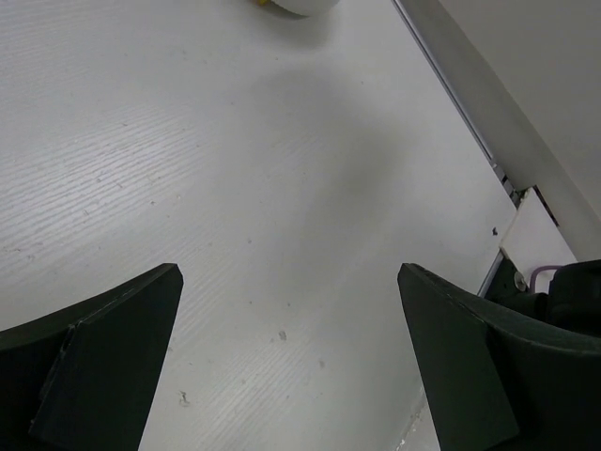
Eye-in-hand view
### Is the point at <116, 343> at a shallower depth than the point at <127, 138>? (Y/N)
Y

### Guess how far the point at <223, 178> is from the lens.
The point at <223, 178> sits about 313 mm away.

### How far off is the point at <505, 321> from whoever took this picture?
Around 85 mm.

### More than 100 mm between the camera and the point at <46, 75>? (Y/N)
Y

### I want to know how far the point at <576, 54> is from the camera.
About 532 mm from the camera.

